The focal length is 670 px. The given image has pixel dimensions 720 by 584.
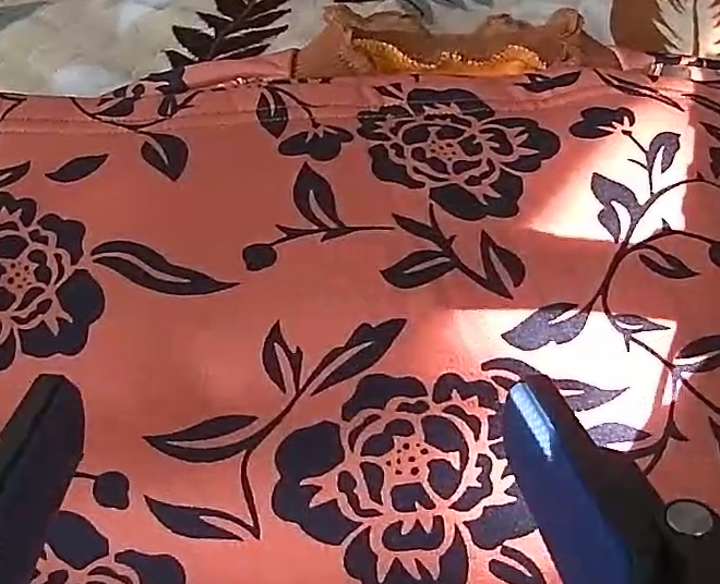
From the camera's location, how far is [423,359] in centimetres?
20.8

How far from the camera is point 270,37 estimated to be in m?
0.32

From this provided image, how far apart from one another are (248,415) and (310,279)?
51 mm

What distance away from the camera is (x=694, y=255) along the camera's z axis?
225 mm

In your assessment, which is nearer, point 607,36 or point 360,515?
point 360,515

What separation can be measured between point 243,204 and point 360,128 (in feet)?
0.20

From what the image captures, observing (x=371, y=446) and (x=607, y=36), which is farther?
(x=607, y=36)

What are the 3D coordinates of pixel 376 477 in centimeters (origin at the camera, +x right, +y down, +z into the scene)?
(0.5, 5.3, 18.6)

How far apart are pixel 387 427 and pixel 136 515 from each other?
7.6 centimetres

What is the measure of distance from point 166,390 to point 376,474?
0.07m

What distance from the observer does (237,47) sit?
0.32 meters

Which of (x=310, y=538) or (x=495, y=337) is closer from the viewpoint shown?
(x=310, y=538)

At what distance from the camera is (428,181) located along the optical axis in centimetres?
24.4

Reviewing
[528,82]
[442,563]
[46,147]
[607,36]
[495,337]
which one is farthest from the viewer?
[607,36]

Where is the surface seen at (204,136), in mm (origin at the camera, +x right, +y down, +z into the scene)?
(-61, -61, 255)

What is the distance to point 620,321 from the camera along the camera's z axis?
21.6cm

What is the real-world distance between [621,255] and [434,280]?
70 mm

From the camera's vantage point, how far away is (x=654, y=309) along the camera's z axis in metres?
0.22

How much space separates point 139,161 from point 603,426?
0.19 m

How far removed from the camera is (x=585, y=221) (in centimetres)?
23.5

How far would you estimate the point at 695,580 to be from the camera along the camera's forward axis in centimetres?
6.7

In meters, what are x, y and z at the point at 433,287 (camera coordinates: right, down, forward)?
(0.024, -0.001, 0.219)

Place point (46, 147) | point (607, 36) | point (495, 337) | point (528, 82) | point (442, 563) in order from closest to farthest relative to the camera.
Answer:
point (442, 563) < point (495, 337) < point (46, 147) < point (528, 82) < point (607, 36)
